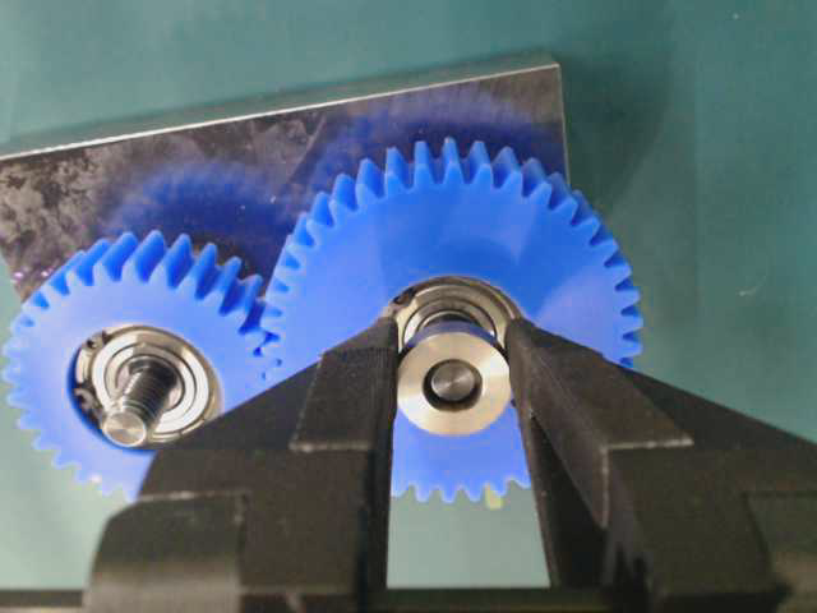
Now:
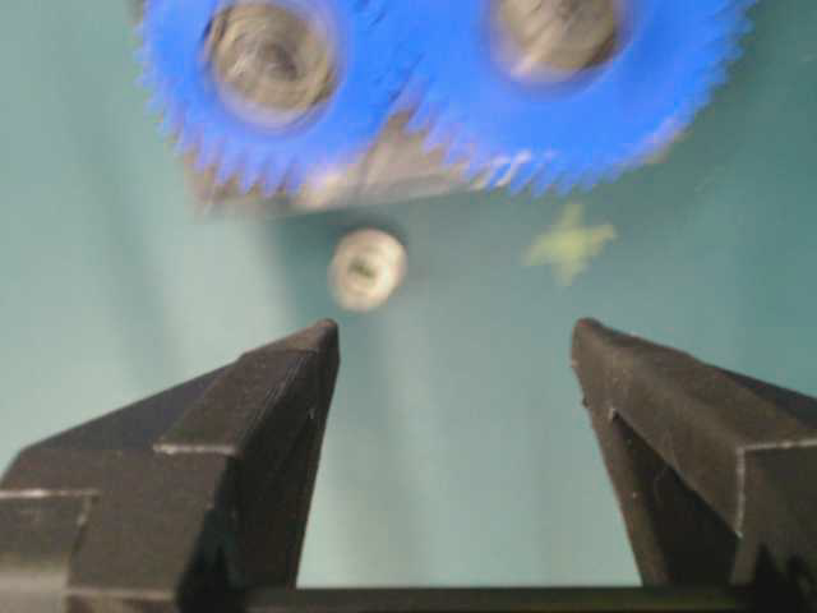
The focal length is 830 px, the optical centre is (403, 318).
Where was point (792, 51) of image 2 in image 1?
[694, 308]
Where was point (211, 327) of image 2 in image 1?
hidden
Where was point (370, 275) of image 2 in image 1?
hidden
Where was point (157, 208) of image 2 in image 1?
hidden
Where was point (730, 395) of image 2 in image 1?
on the gripper
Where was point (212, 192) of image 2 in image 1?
hidden
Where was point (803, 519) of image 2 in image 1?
on the gripper
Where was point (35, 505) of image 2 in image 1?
on the gripper
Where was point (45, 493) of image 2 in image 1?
on the gripper
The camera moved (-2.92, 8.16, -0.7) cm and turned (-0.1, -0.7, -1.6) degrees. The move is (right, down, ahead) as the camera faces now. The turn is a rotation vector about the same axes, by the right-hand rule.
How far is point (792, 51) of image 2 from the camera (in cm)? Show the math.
In image 1: (694, 308)
Lens distortion: small
Corrected for the turn = (694, 308) rotated by (0.1, 0.7, 1.6) degrees = (706, 315)
Shift in y = 315 − 51 = 264 px
Pixels from centre = 315 − 318 = -3 px
Depth = (focal length × move down − pixels from centre × move ahead) / shift = (830 × 8.16 − (-3) × (-0.7)) / 264 = (6772.8 − 2.1) / 264 = 6770.7 / 264 = 25.6 cm
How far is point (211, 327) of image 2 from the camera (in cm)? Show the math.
In image 1: hidden, so can't triangulate
Depth ≈ 30.6 cm
